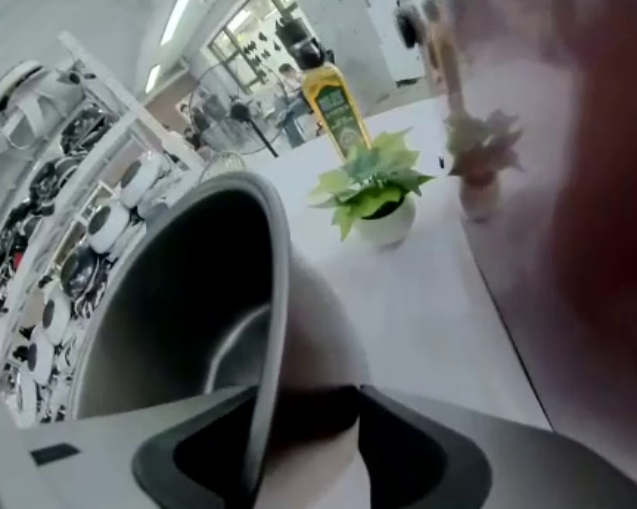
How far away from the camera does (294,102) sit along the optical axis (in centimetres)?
270.3

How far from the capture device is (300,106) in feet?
8.95

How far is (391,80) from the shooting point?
8.470ft

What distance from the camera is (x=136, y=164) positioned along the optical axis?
93.0 centimetres

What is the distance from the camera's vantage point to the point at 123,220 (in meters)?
0.91

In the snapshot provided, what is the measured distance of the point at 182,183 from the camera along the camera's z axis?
1053 mm

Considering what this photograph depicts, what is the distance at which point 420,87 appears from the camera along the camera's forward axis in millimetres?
2133

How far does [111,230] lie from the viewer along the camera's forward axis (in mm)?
869

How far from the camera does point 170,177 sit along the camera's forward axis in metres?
1.02

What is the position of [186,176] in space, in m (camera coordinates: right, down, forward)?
(-0.693, -0.429, 1.061)
